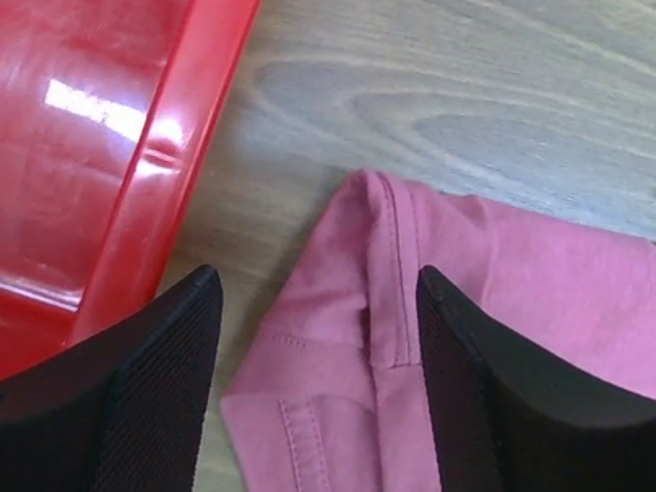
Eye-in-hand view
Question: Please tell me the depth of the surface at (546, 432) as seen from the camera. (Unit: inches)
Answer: 2.3 inches

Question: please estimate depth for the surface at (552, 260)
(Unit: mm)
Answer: 196 millimetres

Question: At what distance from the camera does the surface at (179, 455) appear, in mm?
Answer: 119 millimetres

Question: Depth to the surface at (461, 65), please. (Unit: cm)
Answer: 21.8 centimetres

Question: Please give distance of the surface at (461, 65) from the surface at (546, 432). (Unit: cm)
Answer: 17.9 centimetres

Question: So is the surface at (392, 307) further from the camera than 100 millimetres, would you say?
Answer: yes

